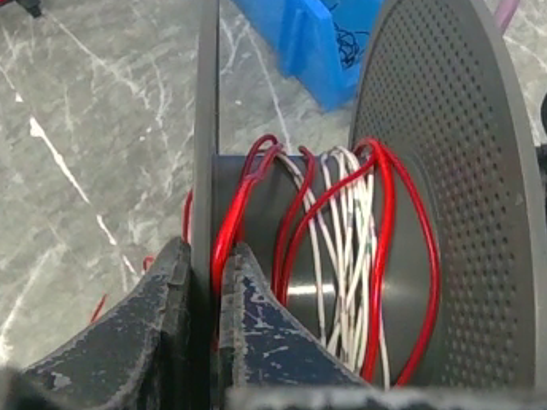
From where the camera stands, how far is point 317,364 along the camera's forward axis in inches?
3.28

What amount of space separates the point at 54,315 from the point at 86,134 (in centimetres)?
16.2

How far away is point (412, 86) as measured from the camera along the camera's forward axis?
19.3cm

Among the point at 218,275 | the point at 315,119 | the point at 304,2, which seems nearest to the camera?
the point at 218,275

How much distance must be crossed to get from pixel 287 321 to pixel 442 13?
0.109 meters

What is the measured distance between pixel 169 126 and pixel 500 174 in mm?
479

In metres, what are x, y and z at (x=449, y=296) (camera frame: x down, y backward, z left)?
(0.022, -0.170, -0.043)

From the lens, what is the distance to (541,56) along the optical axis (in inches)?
27.10

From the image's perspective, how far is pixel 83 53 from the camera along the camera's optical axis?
626 millimetres

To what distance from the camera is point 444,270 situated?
6.86 inches

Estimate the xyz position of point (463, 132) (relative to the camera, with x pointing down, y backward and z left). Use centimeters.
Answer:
(-1.7, -16.6, -4.5)

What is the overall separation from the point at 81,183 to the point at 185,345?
1.607ft

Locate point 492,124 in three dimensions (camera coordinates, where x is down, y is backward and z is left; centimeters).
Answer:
(-1.8, -15.3, -4.8)

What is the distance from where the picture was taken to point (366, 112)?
22.4 centimetres

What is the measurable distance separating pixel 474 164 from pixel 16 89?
0.529 meters

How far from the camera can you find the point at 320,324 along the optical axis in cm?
18.5

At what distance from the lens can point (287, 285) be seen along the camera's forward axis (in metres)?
0.183

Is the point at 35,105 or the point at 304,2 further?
the point at 35,105

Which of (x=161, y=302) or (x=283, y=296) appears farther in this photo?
(x=283, y=296)

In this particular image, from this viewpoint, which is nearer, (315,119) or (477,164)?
(477,164)

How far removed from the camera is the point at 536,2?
720 millimetres

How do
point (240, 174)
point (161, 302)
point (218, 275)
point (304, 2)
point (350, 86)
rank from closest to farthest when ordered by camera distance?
point (161, 302), point (218, 275), point (240, 174), point (304, 2), point (350, 86)

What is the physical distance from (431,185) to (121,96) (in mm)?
474
